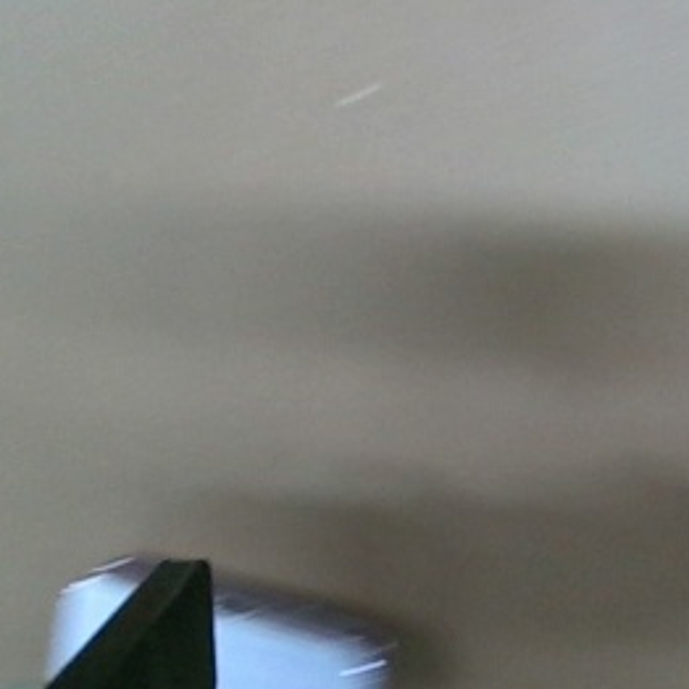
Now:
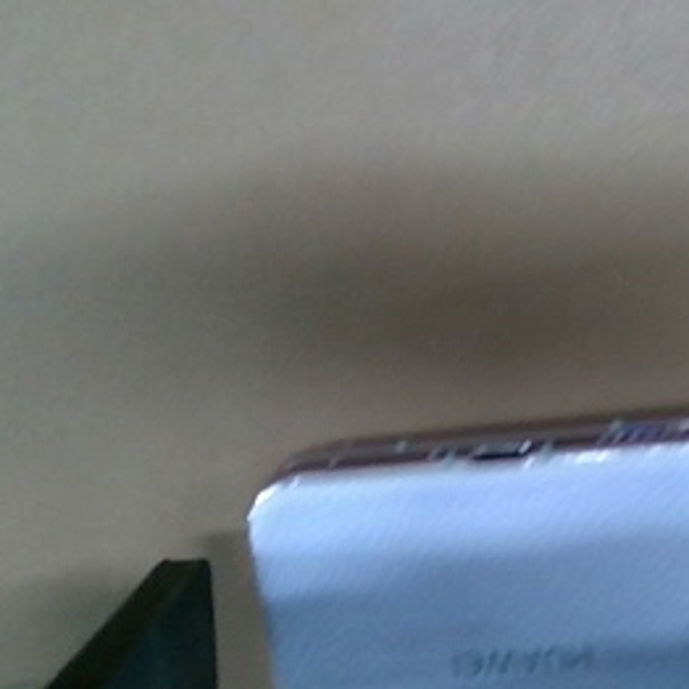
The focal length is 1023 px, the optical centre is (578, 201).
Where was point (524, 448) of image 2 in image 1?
[254, 602]
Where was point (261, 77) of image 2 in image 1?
[178, 332]
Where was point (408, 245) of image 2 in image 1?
[232, 457]
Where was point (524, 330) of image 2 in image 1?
[283, 529]
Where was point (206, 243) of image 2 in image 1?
[118, 414]
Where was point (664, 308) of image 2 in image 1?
[368, 546]
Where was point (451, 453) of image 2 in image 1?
hidden
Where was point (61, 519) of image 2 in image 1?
out of view
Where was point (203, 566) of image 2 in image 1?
on the gripper
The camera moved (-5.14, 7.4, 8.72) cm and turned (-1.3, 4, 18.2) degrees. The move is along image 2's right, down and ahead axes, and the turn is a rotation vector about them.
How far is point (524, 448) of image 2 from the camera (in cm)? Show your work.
In image 1: (254, 602)
Lens distortion: small
With the camera's turn undone = (254, 602) rotated by (1.3, -4, -18.2) degrees = (319, 677)
Disparity in y = 677 - 448 = 229 px
Pixels from centre = 677 - 201 = 476 px
Depth = (focal length * move down - pixels from centre * move ahead) / disparity = (1023 * 7.4 - 476 * 8.72) / 229 = (7570.2 - 4150.72) / 229 = 3419.48 / 229 = 14.9 cm
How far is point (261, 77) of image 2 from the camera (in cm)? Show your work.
In image 1: (178, 332)
Lens distortion: small
With the camera's turn undone = (178, 332) rotated by (1.3, -4, -18.2) degrees = (156, 445)
Disparity in y = 445 - 77 = 368 px
Pixels from centre = 445 - 201 = 244 px
Depth = (focal length * move down - pixels from centre * move ahead) / disparity = (1023 * 7.4 - 244 * 8.72) / 368 = (7570.2 - 2127.68) / 368 = 5442.52 / 368 = 14.8 cm
